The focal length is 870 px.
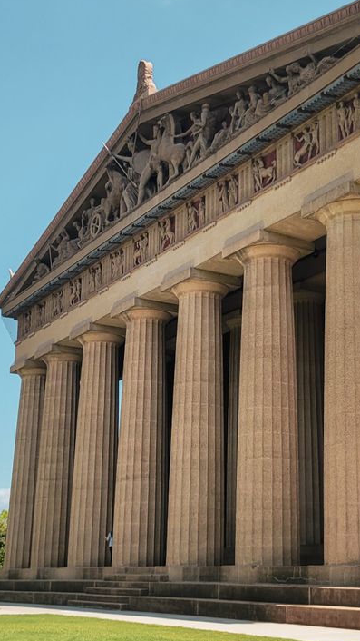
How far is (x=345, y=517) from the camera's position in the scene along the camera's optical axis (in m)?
22.6

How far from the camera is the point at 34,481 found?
46.7m

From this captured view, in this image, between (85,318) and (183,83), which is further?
(85,318)

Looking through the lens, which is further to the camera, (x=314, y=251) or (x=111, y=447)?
(x=111, y=447)

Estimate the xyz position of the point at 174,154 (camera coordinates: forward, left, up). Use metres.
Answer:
(35.45, 0.21, 6.67)

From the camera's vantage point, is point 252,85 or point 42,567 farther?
point 42,567

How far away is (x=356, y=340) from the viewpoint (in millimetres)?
23735

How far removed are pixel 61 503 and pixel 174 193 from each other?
17725mm

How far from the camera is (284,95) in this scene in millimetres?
29491

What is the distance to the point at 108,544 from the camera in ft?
137

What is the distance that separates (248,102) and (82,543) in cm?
2048

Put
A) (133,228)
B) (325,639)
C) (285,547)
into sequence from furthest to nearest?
1. (133,228)
2. (285,547)
3. (325,639)

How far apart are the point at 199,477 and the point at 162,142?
14133 millimetres

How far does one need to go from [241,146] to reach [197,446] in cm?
1066

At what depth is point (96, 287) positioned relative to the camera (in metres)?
41.8

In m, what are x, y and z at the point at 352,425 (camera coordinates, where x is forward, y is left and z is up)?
(23.12, -4.63, -2.81)

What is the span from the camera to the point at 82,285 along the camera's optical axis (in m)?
43.6

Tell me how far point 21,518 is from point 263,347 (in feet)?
78.0

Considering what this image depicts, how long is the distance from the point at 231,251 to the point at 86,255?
1341cm

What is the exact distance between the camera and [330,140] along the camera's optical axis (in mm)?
26379

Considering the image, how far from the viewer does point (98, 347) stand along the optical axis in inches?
1636

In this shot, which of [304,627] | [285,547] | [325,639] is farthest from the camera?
[285,547]

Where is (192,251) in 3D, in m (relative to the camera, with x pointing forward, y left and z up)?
(33.04, -0.49, 2.58)
